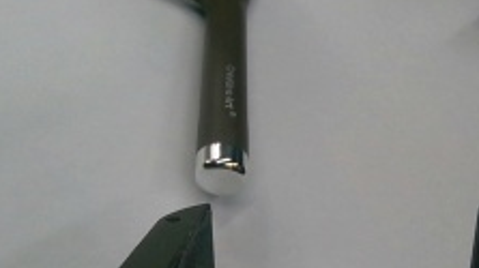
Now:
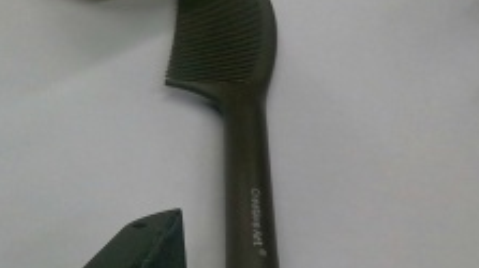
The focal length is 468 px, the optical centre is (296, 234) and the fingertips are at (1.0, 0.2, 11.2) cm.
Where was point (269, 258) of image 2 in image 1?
[239, 120]
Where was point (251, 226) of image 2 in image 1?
[224, 94]
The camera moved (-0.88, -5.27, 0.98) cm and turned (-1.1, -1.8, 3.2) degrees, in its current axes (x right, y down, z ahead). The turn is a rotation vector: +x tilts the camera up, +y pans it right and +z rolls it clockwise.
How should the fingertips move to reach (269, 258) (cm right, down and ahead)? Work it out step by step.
In image 1: (239, 120)
Lens distortion: small
Without the rotation = (239, 120) rotated by (1.1, 1.8, -3.2) degrees = (247, 114)
Shift in y = 114 - 258 = -144 px
Pixels from centre = 114 - 234 = -120 px
Depth = (focal length * move down - pixels from centre * move ahead) / shift = (468 * (-5.27) - (-120) * 0.98) / (-144) = (-2466.36 - (-117.6)) / (-144) = -2348.76 / (-144) = 16.3 cm
Right of the camera = (x - centre x) * depth / focal length = (269 - 296) * 16.3 / 468 = -0.9 cm
Down from the camera = (y - centre y) * depth / focal length = (258 - 234) * 16.3 / 468 = 0.8 cm
From the fingertips = (right, down, depth) - fingertips = (-0.9, 0.8, 16.3) - (1.0, 0.2, 11.2) = (-1.9, 0.6, 5.1) cm
If I closed now, would that point be between the fingertips? no
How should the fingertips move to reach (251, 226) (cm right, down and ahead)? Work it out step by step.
In image 1: (224, 94)
Lens distortion: small
Without the rotation = (224, 94) rotated by (1.1, 1.8, -3.2) degrees = (231, 89)
Shift in y = 89 - 226 = -137 px
Pixels from centre = 89 - 234 = -145 px
Depth = (focal length * move down - pixels from centre * move ahead) / shift = (468 * (-5.27) - (-145) * 0.98) / (-137) = (-2466.36 - (-142.1)) / (-137) = -2324.26 / (-137) = 17.0 cm
Right of the camera = (x - centre x) * depth / focal length = (251 - 296) * 17.0 / 468 = -1.6 cm
Down from the camera = (y - centre y) * depth / focal length = (226 - 234) * 17.0 / 468 = -0.3 cm
From the fingertips = (right, down, depth) - fingertips = (-1.6, -0.3, 17.0) - (1.0, 0.2, 11.2) = (-2.6, -0.5, 5.8) cm
If I closed now, would that point be between the fingertips? no
